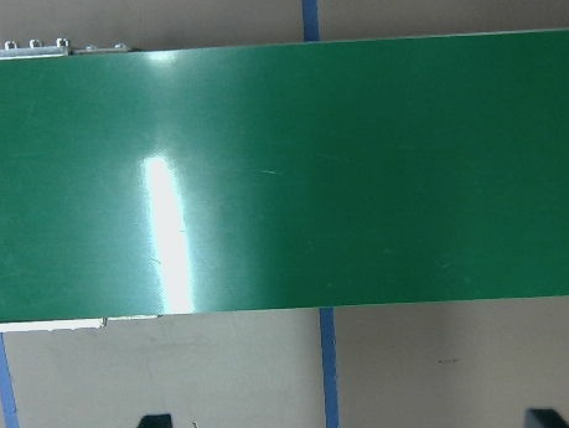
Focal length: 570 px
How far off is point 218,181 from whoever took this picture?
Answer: Roughly 32.8 centimeters.
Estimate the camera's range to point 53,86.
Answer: Roughly 31.8 centimeters.
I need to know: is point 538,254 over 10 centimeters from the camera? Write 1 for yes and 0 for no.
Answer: 1
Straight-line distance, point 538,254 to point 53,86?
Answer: Roughly 29.1 centimeters.
